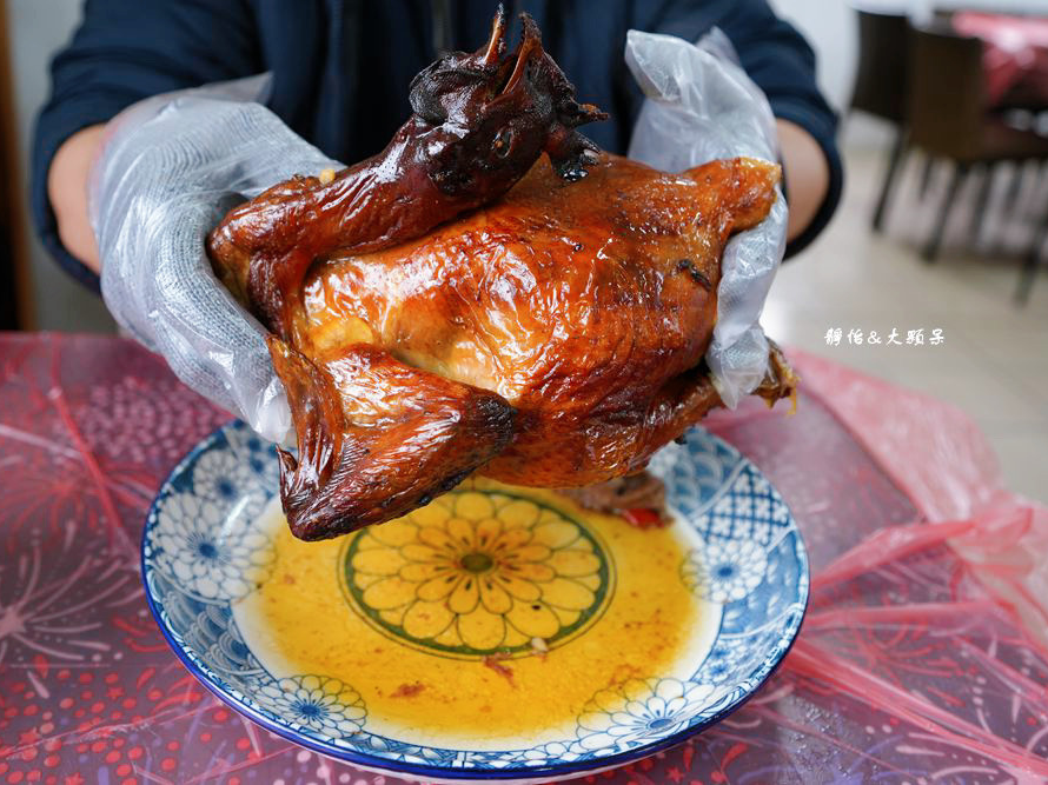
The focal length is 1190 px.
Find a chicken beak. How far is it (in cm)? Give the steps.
Location: (524, 53)
Opposite edges: (509, 94), (534, 21)
Span in pixels = sqrt((534 - 509)^2 + (94 - 21)^2) = 77 px
Real span ≈ 3.2 cm
Depth = focal length * real span / span in pixels = 1190 * 3.2 / 77 = 49.5 cm
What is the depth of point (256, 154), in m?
0.616
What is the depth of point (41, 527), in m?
0.656
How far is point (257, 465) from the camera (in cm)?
68.9
